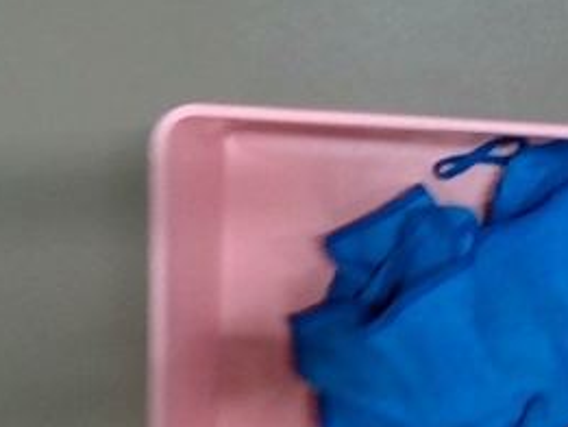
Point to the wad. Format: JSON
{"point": [482, 310]}
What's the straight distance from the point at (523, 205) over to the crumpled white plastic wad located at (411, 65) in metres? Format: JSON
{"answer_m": null}
